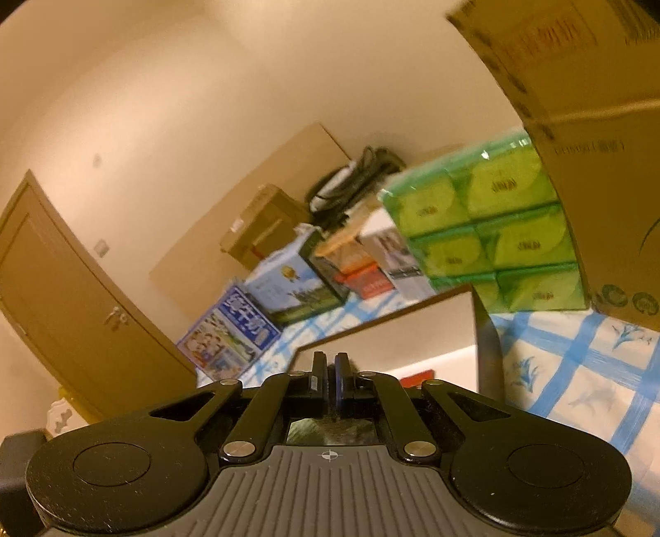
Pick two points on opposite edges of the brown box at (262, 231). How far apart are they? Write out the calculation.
True size: about 40.8 cm
Edges: (239, 261), (290, 197)
Apparent size = sqrt((290 - 239)^2 + (261 - 197)^2) = 82 px
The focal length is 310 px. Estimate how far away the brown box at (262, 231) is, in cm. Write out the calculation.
Distance = focal length * true size / apparent size = 310 * 40.8 / 82 = 154.2 cm
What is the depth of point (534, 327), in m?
0.368
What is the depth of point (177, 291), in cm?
159.2
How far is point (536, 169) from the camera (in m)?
0.266
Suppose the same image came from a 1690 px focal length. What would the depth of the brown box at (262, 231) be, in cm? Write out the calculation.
Distance = focal length * true size / apparent size = 1690 * 40.8 / 82 = 840.9 cm
